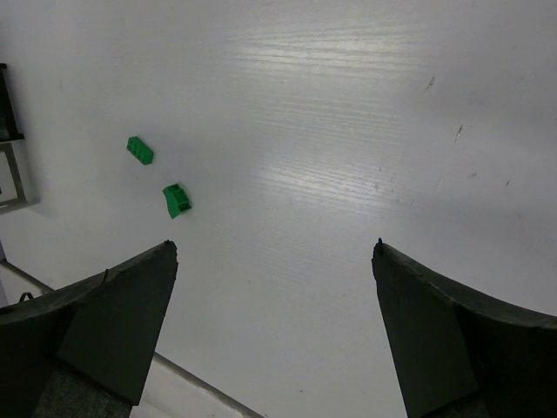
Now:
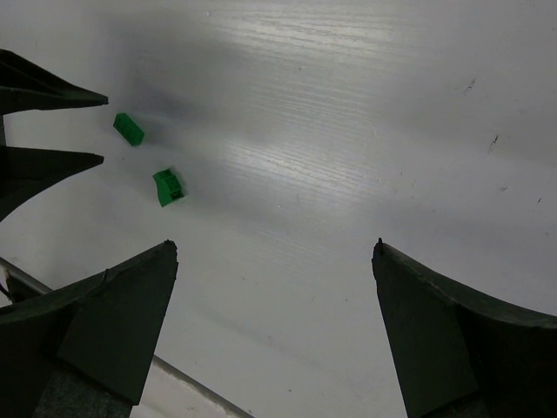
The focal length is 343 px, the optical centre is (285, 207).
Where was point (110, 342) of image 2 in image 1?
on the gripper
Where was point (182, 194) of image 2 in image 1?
[189, 206]
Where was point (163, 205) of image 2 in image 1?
[172, 216]
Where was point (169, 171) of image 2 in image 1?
[177, 185]
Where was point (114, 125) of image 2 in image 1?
[127, 148]
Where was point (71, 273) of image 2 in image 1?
hidden
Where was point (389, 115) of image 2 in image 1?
[363, 116]
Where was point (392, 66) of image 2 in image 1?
[360, 72]
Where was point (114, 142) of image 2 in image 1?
[128, 163]
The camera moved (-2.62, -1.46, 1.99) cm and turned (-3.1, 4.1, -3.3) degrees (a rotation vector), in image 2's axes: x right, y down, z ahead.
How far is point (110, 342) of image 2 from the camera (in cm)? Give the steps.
In image 1: it moves with the camera, so can't triangulate
Depth ≈ 9.5 cm
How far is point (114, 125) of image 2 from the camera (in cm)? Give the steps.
In image 1: (127, 148)
Lens distortion: small
With the camera's turn undone = (127, 148) rotated by (3.1, -4.1, 3.3) degrees = (99, 116)
Disparity in x = 99 - 114 = -15 px
Pixels from centre = 99 - 285 = -186 px
Depth = (focal length · move right - pixels from centre · move ahead) / disparity = (343 · (-2.62) - (-186) · 1.99) / (-15) = (-898.66 - (-370.14)) / (-15) = -528.52 / (-15) = 35.2 cm
